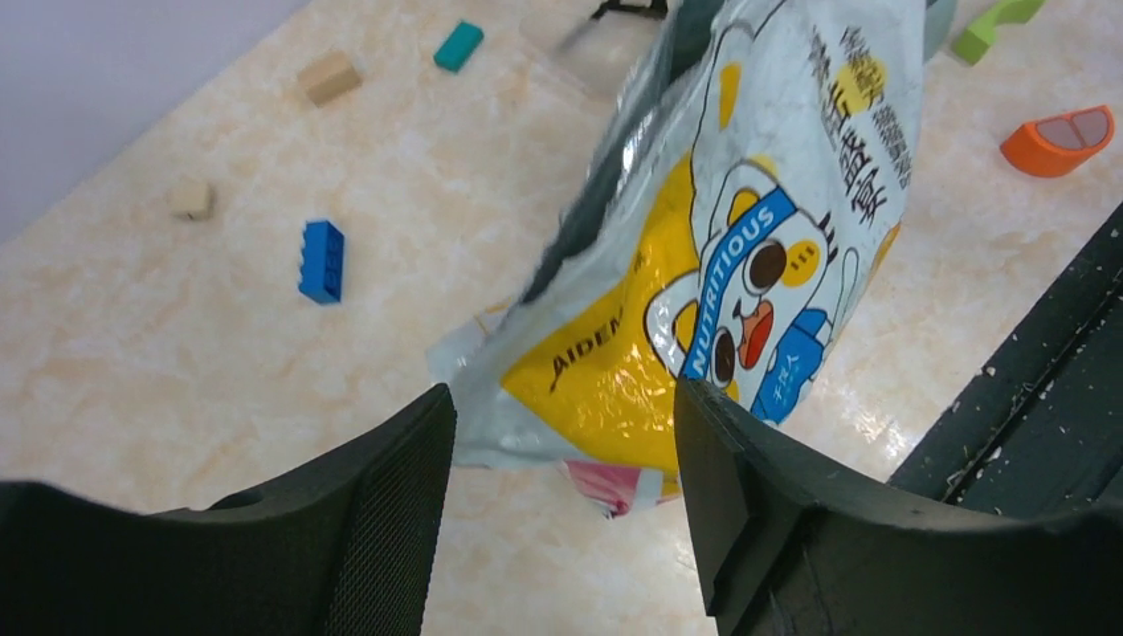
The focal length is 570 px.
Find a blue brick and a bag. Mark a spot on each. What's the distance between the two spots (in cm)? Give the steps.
Blue brick: at (321, 252), depth ≈ 46.8 cm
Bag: at (731, 221), depth ≈ 22.5 cm
Offset across the image ≈ 26.9 cm
Depth offset = 46.8 - 22.5 = 24.3 cm
Straight-line distance = √(offset across the image² + depth offset²) = √(26.9² + 24.3²) = 36.3 cm
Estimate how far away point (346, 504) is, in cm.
7.6
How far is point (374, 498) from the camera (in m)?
0.086
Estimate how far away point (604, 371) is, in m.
0.200
